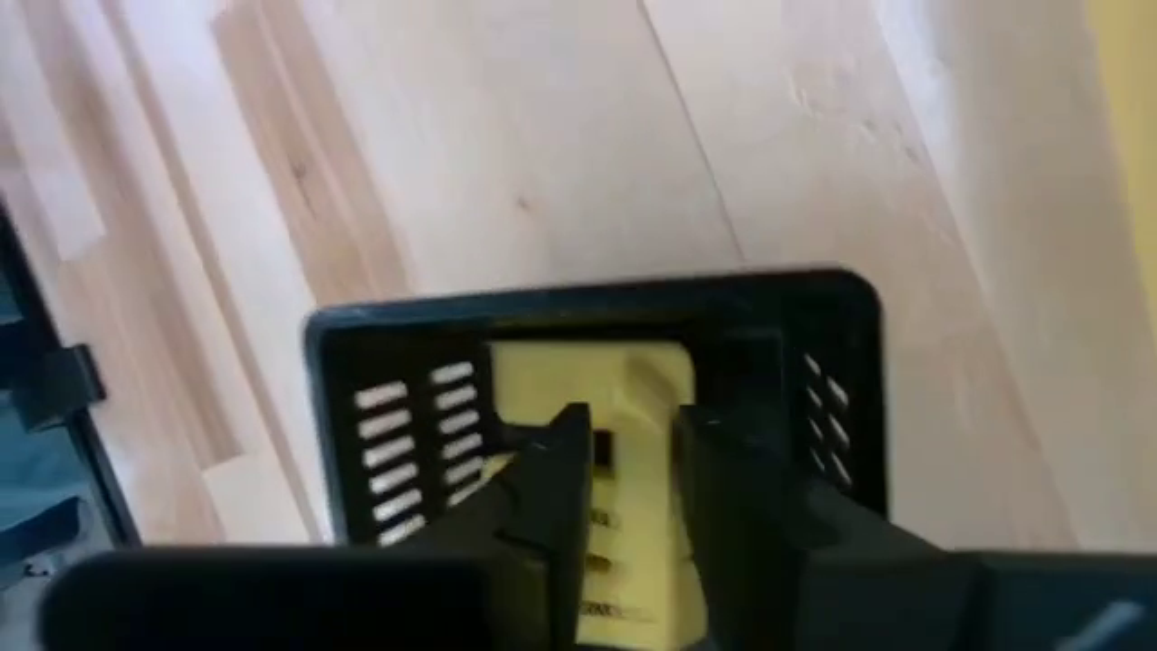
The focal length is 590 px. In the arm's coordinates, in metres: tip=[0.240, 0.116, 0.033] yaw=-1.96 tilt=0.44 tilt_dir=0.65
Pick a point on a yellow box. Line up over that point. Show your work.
Yellow box: pixel (622, 474)
Going straight down, the gripper lands at: (637, 427)
Error right in the picture ~ -0.003 m
Error up in the picture ~ -0.010 m
Picture right, in the arm's axes = (cos(yaw), sin(yaw)) = (cos(-1.96), sin(-1.96)) = (-0.379, -0.925)
Picture up, in the arm's axes = (-sin(yaw), cos(yaw)) = (0.925, -0.379)
Move = error right * picture right + error up * picture up = -0.003 * (-0.379, -0.925) + (-0.010) * (0.925, -0.379) = (-0.008, 0.007) m
New position = tip + move = (0.240, 0.116) + (-0.008, 0.007) = (0.232, 0.123) m
Length of the move = sqrt((-0.008)**2 + 0.007**2) = 0.011 m
Lined up already (within 0.02 m)? 0.011 < 0.02, so yes
